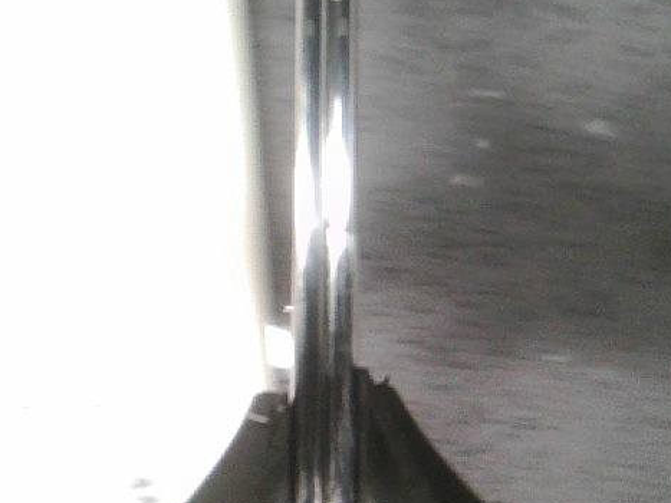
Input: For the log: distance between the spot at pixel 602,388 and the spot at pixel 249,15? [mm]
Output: approximately 145mm
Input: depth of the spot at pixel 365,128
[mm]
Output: approximately 197mm
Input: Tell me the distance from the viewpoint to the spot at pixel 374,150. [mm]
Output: approximately 198mm
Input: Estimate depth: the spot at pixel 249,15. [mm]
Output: approximately 193mm
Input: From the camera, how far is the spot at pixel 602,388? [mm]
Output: approximately 206mm
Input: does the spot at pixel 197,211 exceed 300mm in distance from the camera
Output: no
